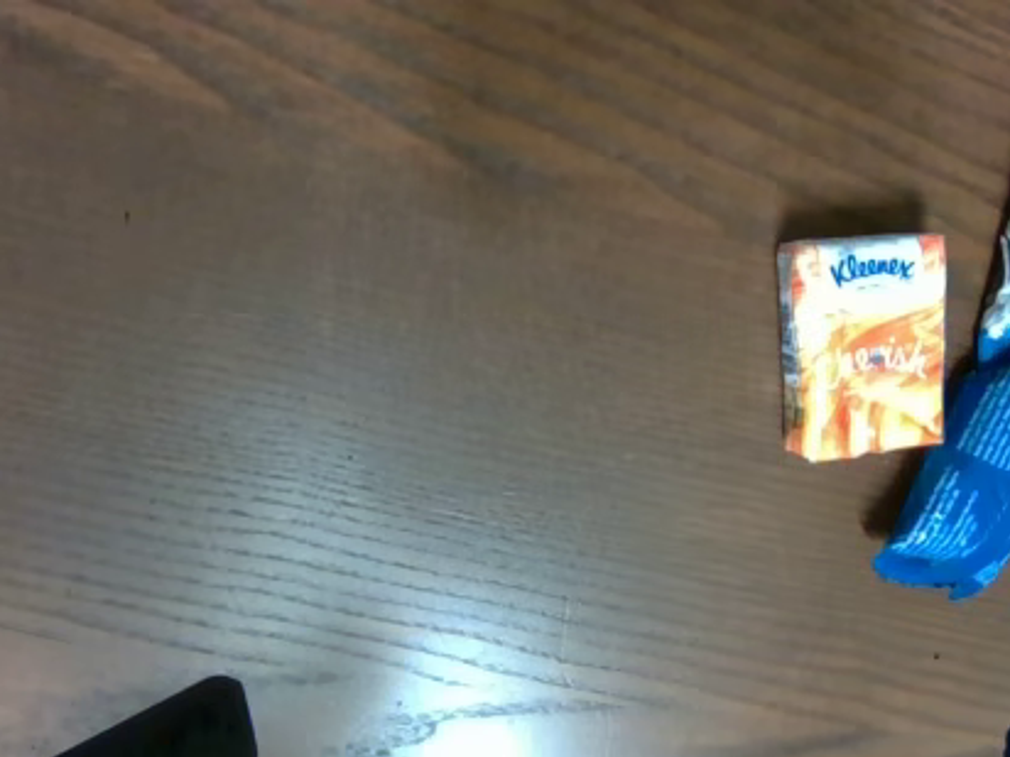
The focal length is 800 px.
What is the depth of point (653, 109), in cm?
26.5
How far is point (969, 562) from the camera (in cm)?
29.7
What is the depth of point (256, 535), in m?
0.271
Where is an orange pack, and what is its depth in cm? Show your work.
Location: (861, 285)
Endpoints: (860, 239), (869, 452)
Span in the image = √((869 − 860)² + (452 − 239)²) = 213 px
True span ≈ 7.2 cm
Distance from the camera = focal length × true span / span in the image = 800 × 7.2 / 213 = 27.0 cm
